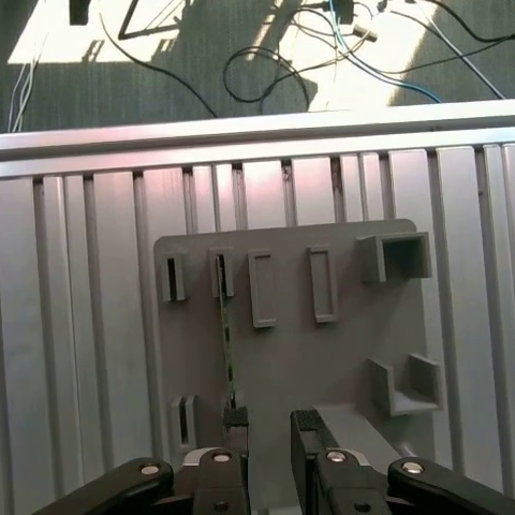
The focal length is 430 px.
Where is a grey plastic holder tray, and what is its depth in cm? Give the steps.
Location: (324, 305)
Edges: (159, 377), (427, 356)
Apparent span = √((427 − 159)² + (377 − 356)²) = 269 px
Physical span ≈ 20.9 cm
Distance from the camera = focal length × physical span / apparent span = 430 × 20.9 / 269 = 33.4 cm
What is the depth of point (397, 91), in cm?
120.0
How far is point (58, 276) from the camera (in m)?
0.34
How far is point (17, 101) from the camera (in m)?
1.18
